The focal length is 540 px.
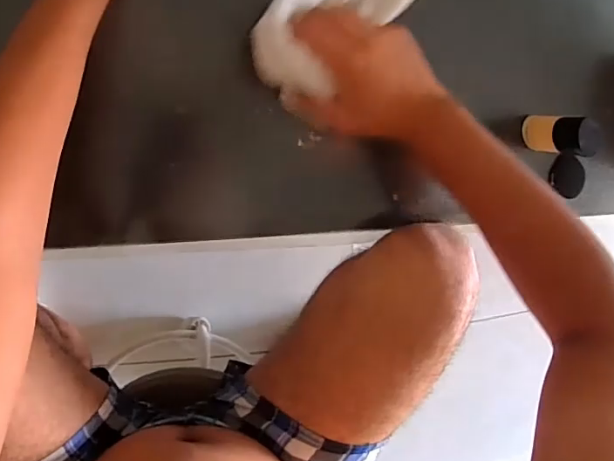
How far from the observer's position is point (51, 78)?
0.977ft

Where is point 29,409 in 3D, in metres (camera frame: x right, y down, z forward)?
(-0.249, 0.167, 0.425)

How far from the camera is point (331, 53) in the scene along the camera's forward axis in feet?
1.399

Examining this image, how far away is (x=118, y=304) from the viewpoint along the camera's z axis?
2.899 feet

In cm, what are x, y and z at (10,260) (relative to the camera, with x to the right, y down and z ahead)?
(-15.5, 1.6, 25.2)

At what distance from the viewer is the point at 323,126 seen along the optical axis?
0.466 metres

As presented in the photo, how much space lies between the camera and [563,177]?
575mm

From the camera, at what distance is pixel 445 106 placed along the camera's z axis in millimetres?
427

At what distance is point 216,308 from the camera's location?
0.868 m

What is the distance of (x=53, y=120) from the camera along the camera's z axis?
302 mm

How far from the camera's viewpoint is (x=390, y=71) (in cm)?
42.4

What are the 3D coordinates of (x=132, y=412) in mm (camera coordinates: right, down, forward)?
(-202, 217, 585)
